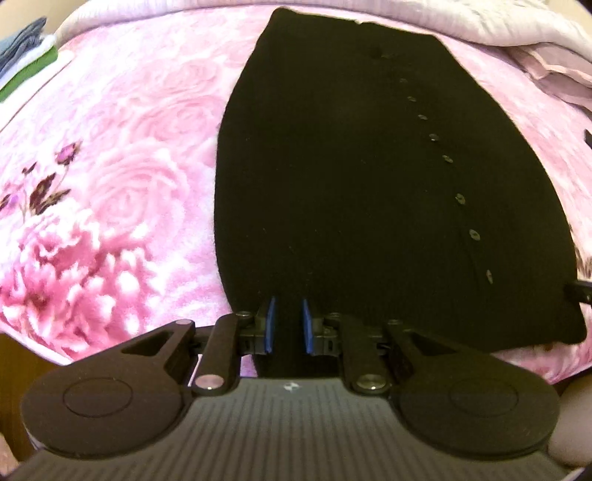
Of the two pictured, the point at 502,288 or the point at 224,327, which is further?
the point at 502,288

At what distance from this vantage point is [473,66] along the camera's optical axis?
1.424 feet

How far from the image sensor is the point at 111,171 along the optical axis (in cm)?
22.3

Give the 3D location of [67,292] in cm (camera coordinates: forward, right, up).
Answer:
(16.1, -17.6, -3.9)

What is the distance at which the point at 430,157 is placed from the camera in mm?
227

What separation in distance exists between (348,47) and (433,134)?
0.244 meters

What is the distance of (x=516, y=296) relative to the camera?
0.529 feet

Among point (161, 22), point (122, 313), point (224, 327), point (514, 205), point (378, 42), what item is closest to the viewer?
point (224, 327)

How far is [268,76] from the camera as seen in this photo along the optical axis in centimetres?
29.7

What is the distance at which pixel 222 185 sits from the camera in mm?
207

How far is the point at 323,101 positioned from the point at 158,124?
0.599 feet

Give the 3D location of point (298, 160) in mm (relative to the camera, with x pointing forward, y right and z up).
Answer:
(218, 5, 67)

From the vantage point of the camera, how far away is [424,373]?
61 mm

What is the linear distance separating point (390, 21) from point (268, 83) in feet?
1.725

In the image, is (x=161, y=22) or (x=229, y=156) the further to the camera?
(x=161, y=22)

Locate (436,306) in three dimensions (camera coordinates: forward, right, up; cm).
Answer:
(16.0, 9.4, -4.2)

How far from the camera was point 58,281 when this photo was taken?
6.43 inches

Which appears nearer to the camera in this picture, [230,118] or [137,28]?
[230,118]

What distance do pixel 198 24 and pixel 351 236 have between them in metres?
0.625

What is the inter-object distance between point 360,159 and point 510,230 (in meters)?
0.155

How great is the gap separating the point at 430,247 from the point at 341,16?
2.061ft

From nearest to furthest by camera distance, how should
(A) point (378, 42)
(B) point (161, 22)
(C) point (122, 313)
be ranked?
(C) point (122, 313), (A) point (378, 42), (B) point (161, 22)

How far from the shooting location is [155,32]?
45.8 cm
